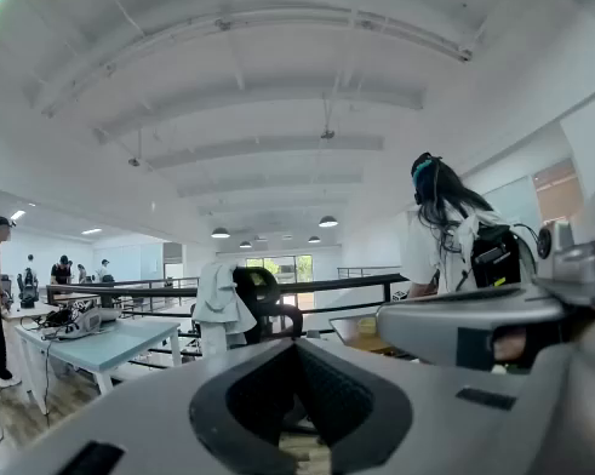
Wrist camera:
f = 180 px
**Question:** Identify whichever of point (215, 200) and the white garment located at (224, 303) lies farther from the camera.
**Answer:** Point (215, 200)

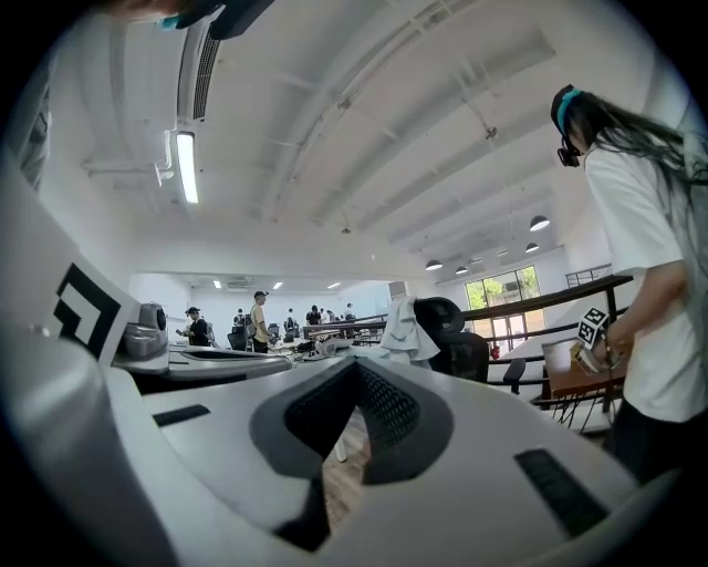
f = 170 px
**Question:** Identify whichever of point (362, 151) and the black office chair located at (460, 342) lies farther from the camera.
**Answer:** Point (362, 151)

